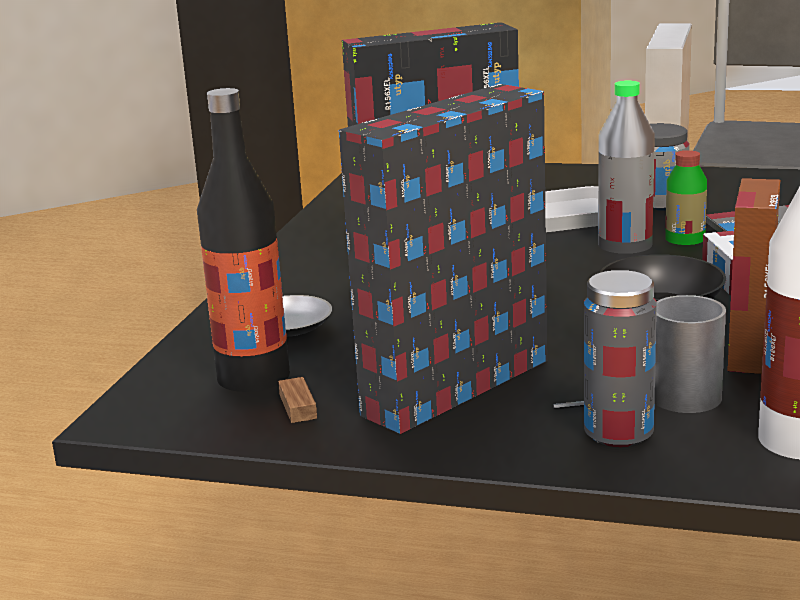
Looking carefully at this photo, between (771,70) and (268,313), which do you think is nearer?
(268,313)

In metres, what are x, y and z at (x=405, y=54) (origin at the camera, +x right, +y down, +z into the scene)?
(0.006, -0.280, 1.458)

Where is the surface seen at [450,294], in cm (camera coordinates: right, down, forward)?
(4.7, -0.5, 119.9)

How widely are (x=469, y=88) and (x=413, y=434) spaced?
0.482 meters

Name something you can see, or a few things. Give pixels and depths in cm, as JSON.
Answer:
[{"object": "block", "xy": [297, 400], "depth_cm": 123.9}, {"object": "bottle", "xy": [240, 259], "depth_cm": 124.7}]

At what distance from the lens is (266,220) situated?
1251 millimetres

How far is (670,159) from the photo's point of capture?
172.3cm

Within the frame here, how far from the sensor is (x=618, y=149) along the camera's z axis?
5.121 ft

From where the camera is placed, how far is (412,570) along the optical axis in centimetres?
237.8

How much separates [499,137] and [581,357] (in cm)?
27.2

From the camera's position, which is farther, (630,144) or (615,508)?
(630,144)

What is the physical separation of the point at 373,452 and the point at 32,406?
2.128m

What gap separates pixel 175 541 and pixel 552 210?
1.156 meters

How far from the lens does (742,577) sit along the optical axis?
2301mm

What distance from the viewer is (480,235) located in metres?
1.209

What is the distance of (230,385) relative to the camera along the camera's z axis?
4.281 ft

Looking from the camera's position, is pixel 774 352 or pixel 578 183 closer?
pixel 774 352

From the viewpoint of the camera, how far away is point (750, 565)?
233.4 cm
